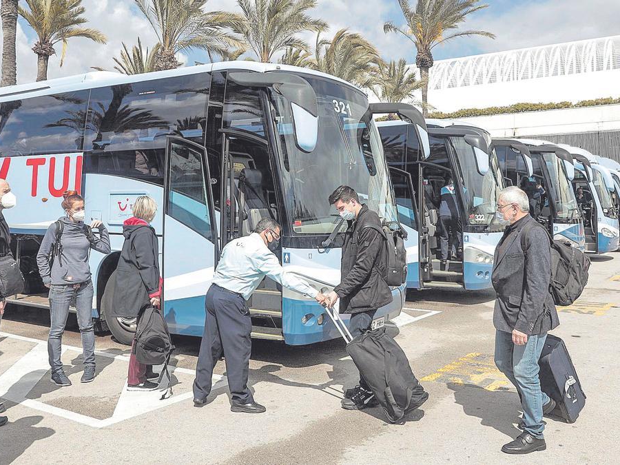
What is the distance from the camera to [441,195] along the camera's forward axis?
12.6 meters

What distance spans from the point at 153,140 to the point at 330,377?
368 centimetres

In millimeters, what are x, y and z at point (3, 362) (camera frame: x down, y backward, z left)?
(1561, -7418, 3675)

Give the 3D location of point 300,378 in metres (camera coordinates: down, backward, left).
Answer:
(1.59, -6.93, 0.10)

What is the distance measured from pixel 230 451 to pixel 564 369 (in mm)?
2830

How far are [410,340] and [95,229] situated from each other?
14.9 feet

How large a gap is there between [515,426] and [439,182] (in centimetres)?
757

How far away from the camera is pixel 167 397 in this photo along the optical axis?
6160mm

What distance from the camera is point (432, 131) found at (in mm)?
12272

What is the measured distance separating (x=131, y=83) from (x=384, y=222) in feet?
12.7

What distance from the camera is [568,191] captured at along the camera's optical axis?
1842 cm

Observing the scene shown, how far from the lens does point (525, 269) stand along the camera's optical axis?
487 cm

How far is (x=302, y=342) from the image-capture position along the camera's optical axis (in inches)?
276

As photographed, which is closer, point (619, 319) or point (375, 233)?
point (375, 233)

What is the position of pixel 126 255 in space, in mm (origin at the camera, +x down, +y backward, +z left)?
(227, -6260, 1835)

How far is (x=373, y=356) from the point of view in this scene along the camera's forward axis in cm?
556

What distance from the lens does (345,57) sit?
28.5 metres

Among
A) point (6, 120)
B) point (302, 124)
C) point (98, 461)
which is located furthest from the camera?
point (6, 120)

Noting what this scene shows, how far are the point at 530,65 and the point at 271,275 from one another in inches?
2151

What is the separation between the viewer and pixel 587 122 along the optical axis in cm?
4338

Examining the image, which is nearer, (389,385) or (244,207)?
(389,385)

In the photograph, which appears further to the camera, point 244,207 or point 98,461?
point 244,207

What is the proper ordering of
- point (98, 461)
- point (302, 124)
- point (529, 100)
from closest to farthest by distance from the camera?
1. point (98, 461)
2. point (302, 124)
3. point (529, 100)
